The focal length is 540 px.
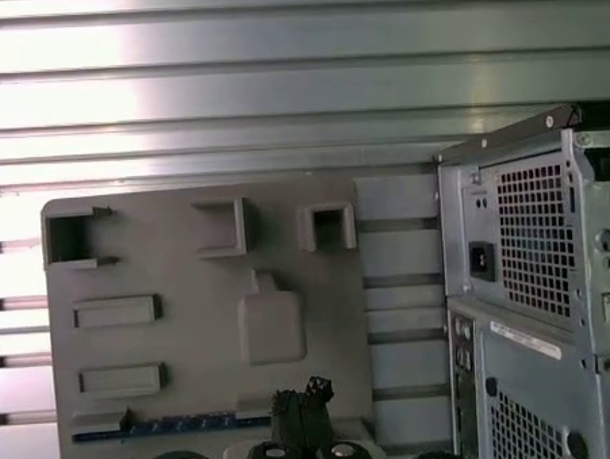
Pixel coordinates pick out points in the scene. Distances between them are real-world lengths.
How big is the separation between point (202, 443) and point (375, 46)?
30.3 cm

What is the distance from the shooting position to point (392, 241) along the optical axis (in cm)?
38.7

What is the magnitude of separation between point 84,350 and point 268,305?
0.624 feet

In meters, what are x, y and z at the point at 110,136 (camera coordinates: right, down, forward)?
(-0.137, -0.066, 0.366)

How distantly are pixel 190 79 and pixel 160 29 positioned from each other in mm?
42

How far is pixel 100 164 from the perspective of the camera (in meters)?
0.366

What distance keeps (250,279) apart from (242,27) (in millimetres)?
178

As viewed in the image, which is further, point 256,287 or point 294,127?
point 294,127

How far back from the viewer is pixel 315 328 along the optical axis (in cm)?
37.6

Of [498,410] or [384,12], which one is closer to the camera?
[498,410]

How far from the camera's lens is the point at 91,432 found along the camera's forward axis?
33.9 cm

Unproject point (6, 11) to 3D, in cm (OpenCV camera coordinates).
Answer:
(-21.3, -15.5, 35.8)

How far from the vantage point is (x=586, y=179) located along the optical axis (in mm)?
222

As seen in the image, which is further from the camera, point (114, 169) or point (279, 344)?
point (114, 169)

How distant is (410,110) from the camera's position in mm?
387

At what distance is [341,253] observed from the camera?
378 millimetres

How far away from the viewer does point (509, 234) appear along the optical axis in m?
0.316
